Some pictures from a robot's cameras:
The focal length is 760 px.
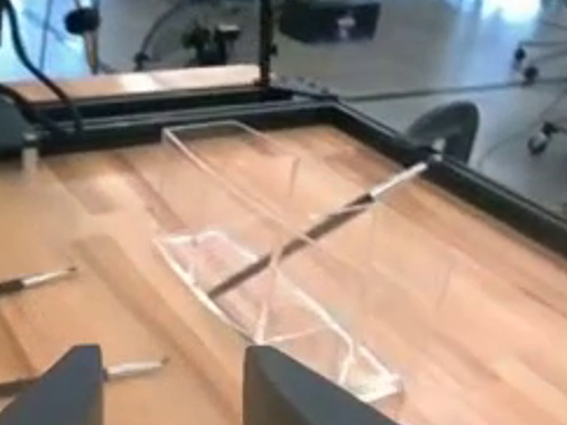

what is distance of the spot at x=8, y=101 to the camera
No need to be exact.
60 cm
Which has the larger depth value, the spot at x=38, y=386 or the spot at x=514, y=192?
the spot at x=514, y=192
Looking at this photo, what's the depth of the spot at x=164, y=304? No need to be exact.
43 cm
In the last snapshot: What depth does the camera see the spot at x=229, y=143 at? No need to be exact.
66 cm
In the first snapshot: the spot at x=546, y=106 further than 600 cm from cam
no
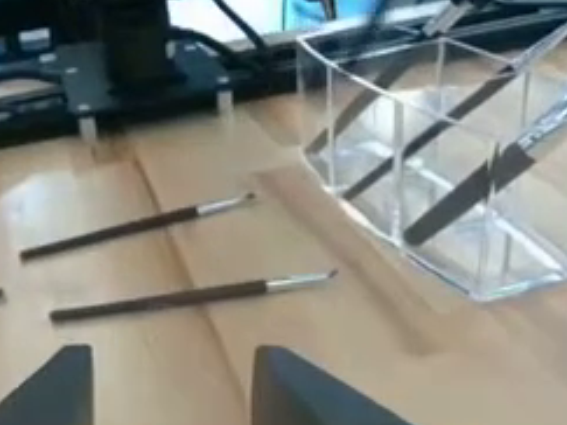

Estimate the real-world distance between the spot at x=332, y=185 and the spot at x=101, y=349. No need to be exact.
18 cm
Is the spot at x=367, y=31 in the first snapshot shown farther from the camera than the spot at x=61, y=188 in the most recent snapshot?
yes
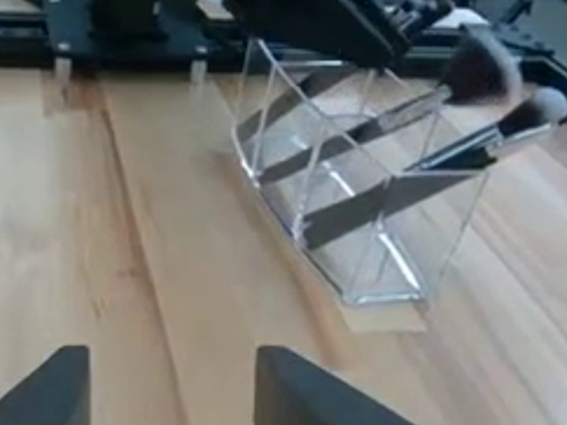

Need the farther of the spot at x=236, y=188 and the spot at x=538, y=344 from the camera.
the spot at x=236, y=188
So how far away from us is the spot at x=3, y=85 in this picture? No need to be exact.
53 cm
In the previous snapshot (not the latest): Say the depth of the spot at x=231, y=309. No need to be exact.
35 cm
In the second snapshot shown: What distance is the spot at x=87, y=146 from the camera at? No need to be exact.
54 cm
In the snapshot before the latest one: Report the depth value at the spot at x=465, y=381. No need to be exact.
31 cm
